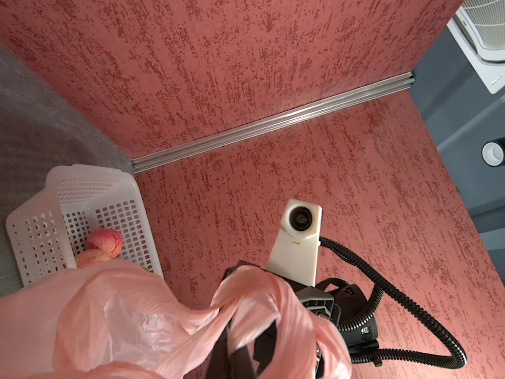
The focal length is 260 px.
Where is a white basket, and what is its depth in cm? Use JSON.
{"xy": [97, 202], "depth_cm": 54.0}
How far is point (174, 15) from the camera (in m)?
0.473
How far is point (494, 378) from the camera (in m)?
0.652
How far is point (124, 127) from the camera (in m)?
0.725
